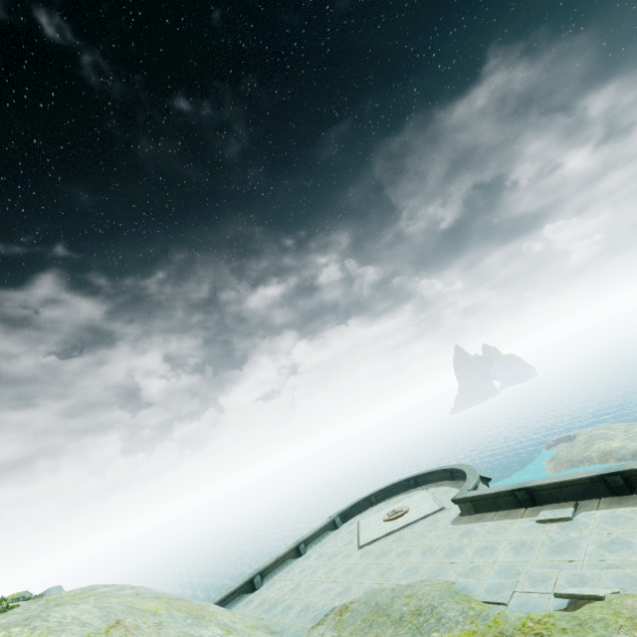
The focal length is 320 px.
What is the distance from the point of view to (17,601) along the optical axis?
1456 centimetres

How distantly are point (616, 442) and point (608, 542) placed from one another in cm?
4563

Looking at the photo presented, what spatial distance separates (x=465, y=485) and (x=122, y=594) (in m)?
17.9

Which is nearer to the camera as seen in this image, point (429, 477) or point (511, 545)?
point (511, 545)

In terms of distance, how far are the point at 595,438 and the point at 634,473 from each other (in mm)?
45774

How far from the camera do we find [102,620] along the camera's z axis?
10672mm

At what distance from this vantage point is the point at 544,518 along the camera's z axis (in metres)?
12.9

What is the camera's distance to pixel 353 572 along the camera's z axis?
53.1ft

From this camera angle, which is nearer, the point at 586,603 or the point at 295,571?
the point at 586,603

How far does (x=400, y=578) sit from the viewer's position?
44.7 ft

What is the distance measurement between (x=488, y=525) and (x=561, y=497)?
3.38 m

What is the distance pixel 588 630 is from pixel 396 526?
551 inches

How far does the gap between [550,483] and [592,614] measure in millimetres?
7735

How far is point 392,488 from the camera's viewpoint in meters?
27.1

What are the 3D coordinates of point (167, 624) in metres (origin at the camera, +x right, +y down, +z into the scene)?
(-5.62, 11.40, 11.87)

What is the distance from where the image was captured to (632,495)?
12000 millimetres

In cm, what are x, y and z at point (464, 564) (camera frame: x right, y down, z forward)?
(573, 969, 1252)

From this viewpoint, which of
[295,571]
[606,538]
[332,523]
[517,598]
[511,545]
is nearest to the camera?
[517,598]

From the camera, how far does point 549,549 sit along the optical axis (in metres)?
11.1

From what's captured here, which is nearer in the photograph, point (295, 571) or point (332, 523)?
point (295, 571)

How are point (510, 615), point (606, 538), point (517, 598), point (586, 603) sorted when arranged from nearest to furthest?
point (586, 603)
point (510, 615)
point (517, 598)
point (606, 538)

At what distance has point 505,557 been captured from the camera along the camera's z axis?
464 inches

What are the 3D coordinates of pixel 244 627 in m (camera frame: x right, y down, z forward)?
(-3.13, 13.03, 13.43)
